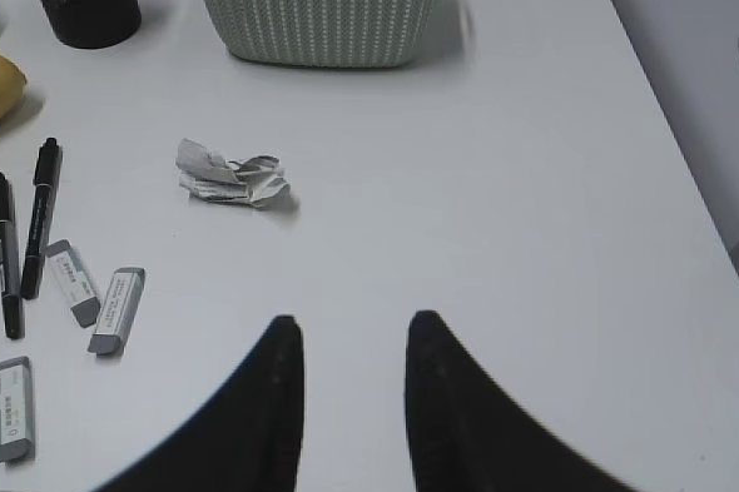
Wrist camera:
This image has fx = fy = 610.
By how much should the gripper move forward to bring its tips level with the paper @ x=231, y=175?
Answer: 28.5 centimeters.
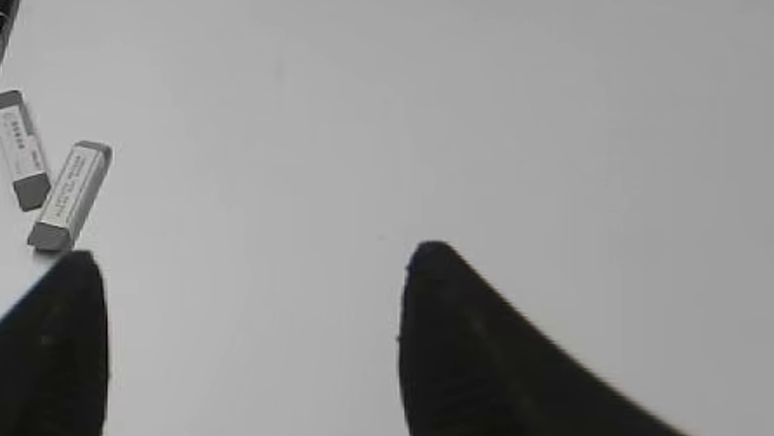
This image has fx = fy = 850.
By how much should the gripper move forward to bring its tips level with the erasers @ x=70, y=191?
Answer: 22.7 centimeters.
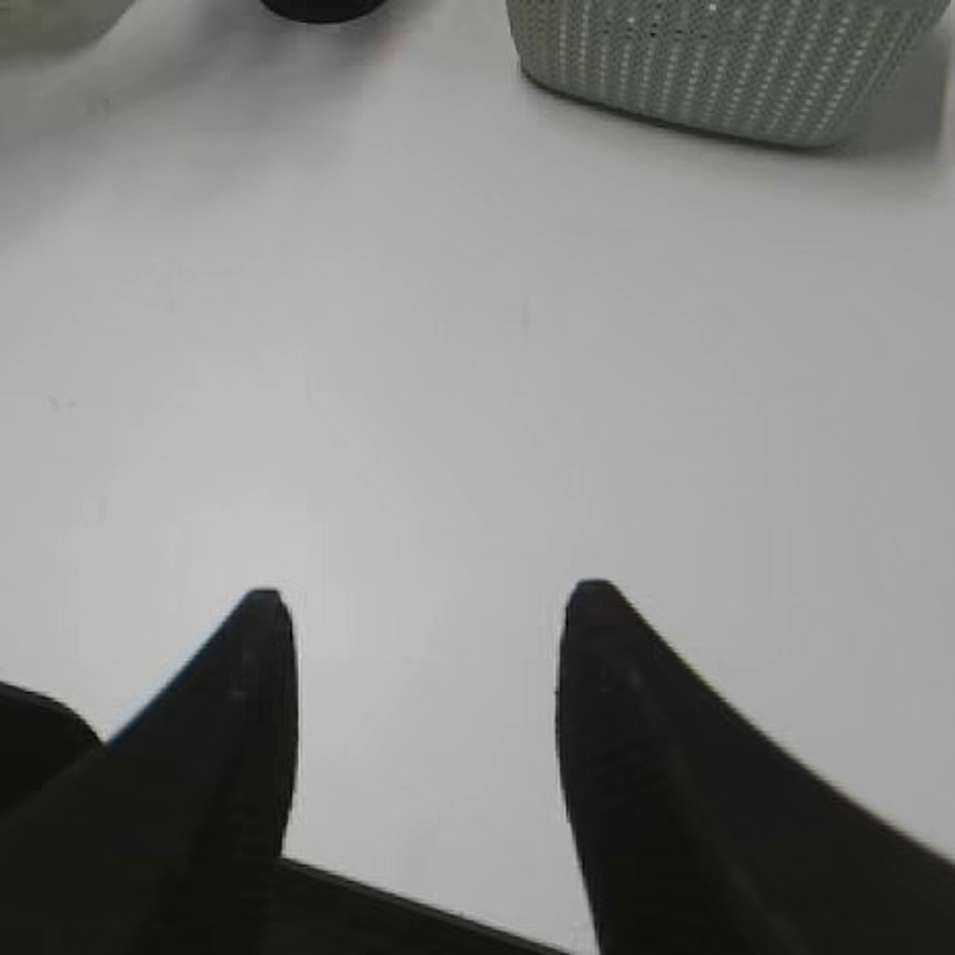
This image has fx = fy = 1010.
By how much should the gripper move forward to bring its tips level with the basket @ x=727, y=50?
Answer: 35.2 centimeters.
